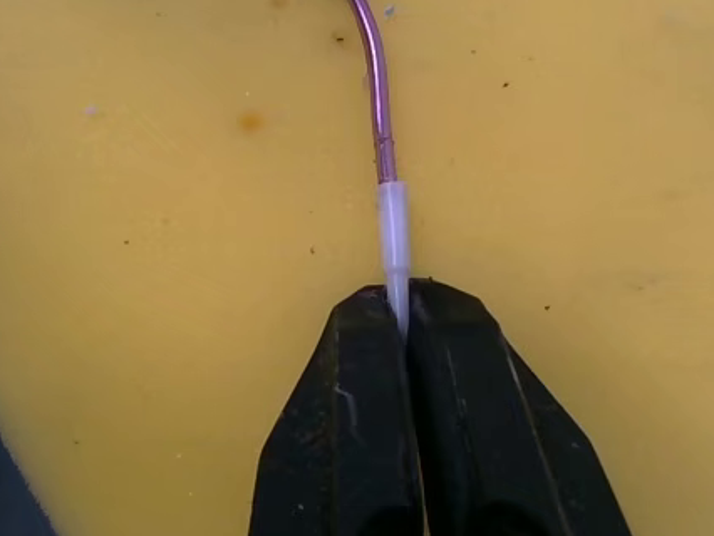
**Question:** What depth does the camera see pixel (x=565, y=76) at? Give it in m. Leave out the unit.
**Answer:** 0.115

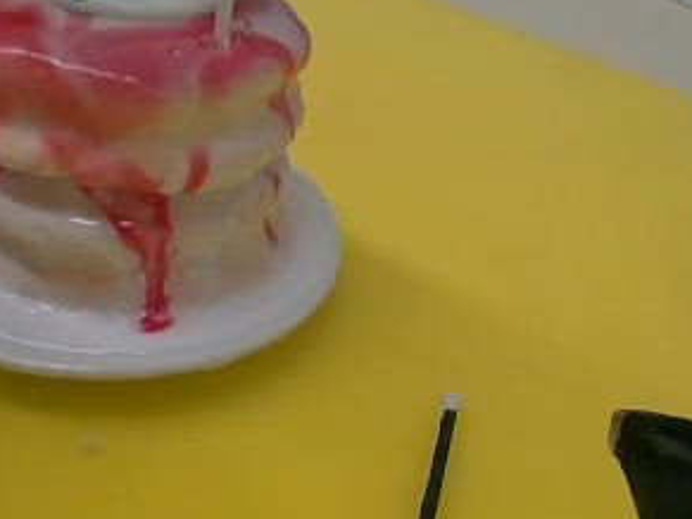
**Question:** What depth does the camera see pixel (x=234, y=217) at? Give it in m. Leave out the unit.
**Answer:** 0.210

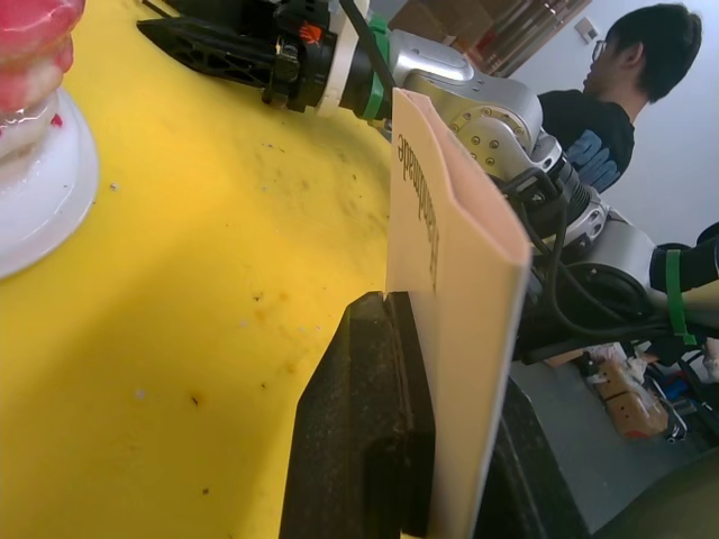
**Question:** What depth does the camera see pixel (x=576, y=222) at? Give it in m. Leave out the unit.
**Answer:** 0.313

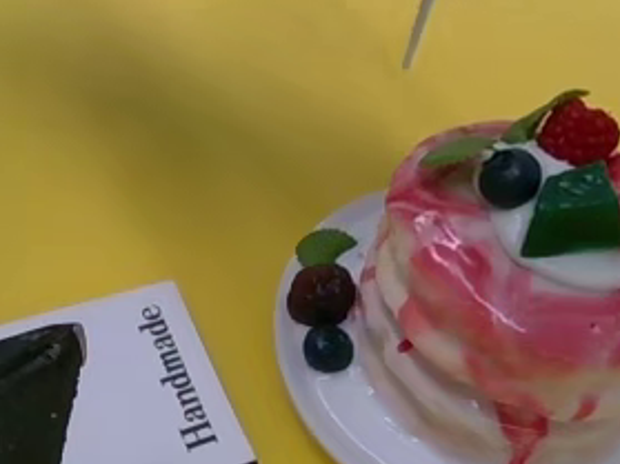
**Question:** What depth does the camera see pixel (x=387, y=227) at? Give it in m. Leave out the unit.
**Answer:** 0.224

